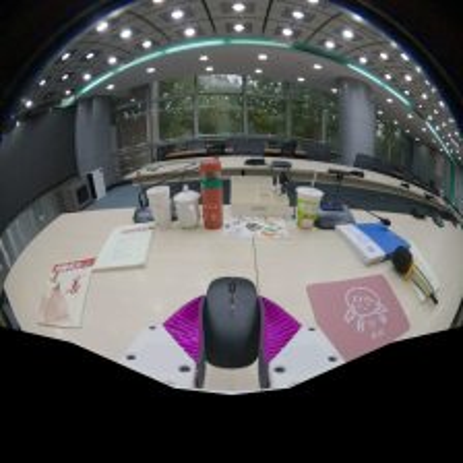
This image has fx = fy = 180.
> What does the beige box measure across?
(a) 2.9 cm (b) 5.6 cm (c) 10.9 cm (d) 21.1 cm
d
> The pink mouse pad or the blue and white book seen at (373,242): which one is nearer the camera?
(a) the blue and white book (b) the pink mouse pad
b
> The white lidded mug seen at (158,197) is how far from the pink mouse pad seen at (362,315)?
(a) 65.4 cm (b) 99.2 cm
a
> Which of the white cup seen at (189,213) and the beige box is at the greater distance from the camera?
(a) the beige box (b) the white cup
a
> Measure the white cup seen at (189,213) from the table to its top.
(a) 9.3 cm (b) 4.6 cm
a
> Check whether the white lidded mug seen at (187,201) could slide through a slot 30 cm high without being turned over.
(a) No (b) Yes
b
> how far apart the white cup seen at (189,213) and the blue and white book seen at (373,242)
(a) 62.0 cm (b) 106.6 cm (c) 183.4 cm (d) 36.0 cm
a
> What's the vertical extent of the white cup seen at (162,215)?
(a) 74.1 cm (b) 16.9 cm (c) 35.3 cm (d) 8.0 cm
d
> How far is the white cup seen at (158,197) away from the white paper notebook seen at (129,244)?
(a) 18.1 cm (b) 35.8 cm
a
